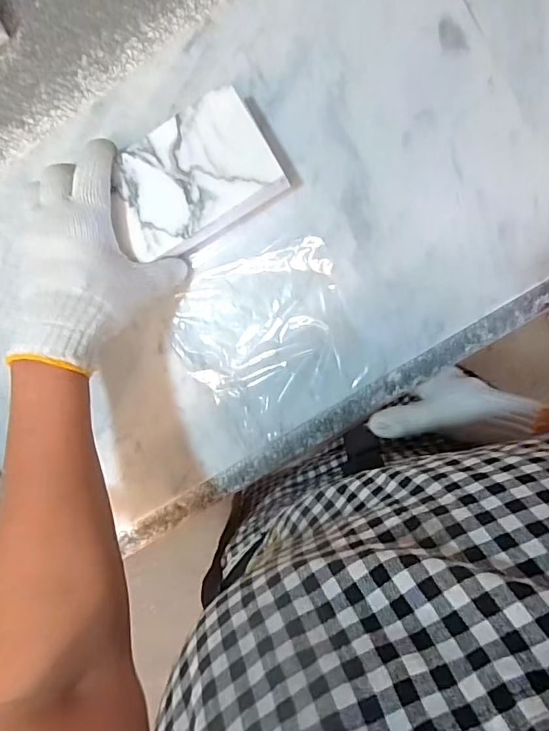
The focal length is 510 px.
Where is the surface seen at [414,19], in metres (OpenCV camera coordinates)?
(0.103, -0.255, 0.380)

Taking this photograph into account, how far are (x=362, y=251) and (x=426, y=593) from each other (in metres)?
0.282

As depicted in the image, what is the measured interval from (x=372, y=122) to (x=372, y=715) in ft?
1.235

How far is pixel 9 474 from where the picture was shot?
0.316 m

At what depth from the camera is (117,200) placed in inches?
14.73

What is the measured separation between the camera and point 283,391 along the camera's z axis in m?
0.423

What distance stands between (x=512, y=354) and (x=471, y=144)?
32.09 inches

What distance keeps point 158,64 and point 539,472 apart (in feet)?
1.287

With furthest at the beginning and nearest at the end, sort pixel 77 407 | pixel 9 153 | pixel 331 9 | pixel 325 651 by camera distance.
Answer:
pixel 9 153 → pixel 331 9 → pixel 77 407 → pixel 325 651

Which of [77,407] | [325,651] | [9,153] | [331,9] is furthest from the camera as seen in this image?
[9,153]

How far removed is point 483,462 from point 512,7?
1.123ft

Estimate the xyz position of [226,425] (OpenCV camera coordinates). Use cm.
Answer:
(-4.0, 5.0, 43.2)

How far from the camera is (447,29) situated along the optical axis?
377 millimetres

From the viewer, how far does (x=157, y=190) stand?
1.217 ft

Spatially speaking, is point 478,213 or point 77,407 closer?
point 77,407

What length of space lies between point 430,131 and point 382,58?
65 millimetres

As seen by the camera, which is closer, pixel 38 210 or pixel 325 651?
pixel 325 651

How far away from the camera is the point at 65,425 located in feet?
1.042

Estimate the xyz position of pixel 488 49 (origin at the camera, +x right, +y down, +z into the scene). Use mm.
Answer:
(157, -232, 377)

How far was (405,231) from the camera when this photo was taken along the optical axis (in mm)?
398

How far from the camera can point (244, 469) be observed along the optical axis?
444 mm

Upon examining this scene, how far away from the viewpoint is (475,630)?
6.51 inches

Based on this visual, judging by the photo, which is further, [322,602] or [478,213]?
[478,213]
